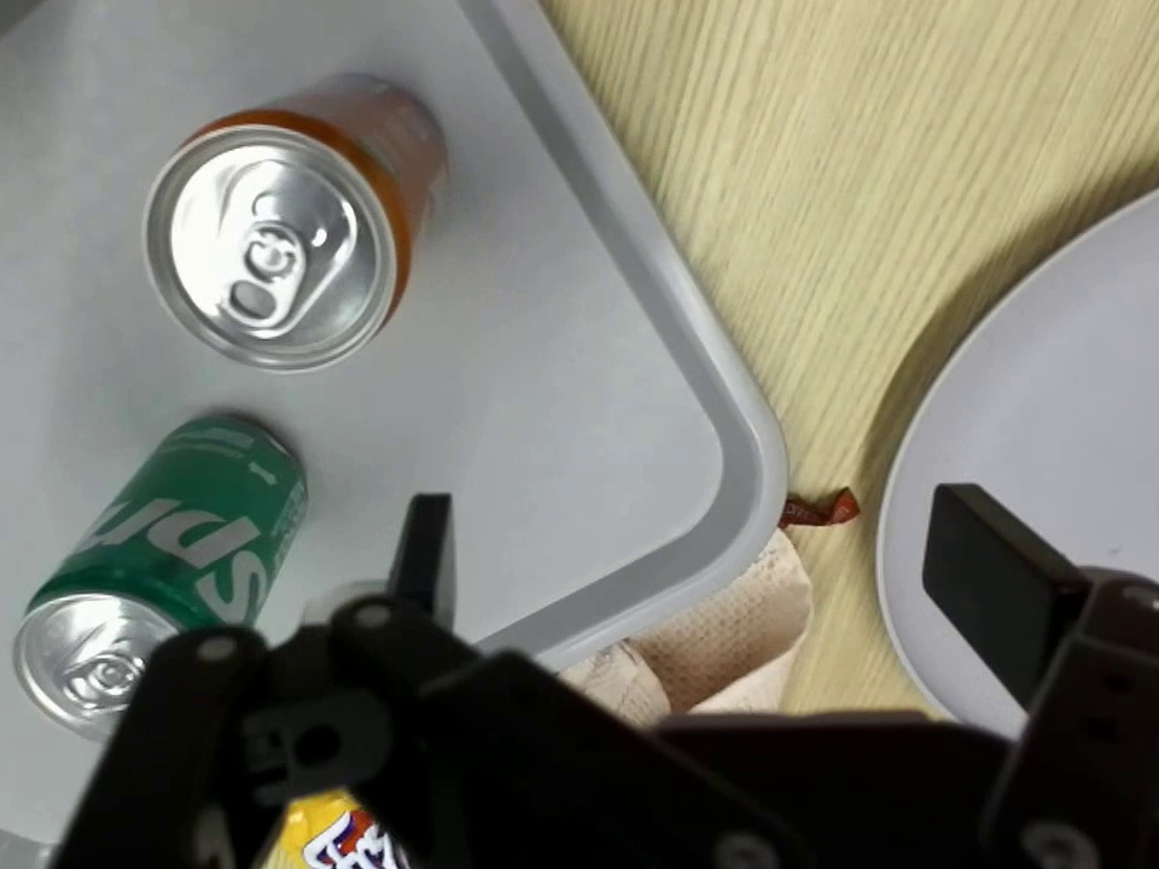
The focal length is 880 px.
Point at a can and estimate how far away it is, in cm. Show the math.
Location: (301, 188)
Endpoints: (168, 163), (411, 261)
Size in pixels = √((411 - 168)² + (261 - 163)²) = 262 px
True size ≈ 5.3 cm
Depth = focal length · true size / size in pixels = 880 · 5.3 / 262 = 17.8 cm
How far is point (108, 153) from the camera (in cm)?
27.9
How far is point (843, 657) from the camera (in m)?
0.368
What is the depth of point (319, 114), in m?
0.191
